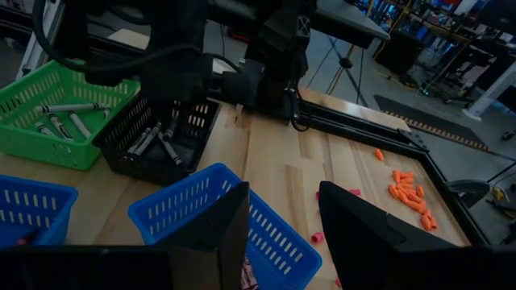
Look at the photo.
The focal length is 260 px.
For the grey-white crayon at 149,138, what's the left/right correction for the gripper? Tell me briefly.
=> For the grey-white crayon at 149,138: 6.5 in left.
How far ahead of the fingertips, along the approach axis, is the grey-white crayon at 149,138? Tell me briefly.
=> It's 9.7 in.
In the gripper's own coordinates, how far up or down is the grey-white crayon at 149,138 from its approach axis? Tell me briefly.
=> Move 2.4 in down.
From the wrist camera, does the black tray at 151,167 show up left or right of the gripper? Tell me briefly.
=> Hmm, left.
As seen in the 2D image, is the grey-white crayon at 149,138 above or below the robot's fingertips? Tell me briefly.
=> In the 2D image, the grey-white crayon at 149,138 is above the robot's fingertips.
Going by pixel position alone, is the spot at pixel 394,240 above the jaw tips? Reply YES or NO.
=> NO.
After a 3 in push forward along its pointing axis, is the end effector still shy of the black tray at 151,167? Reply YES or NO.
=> YES
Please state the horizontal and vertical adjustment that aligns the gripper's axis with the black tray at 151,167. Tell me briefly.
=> It's 5.2 in left and 2.7 in down.
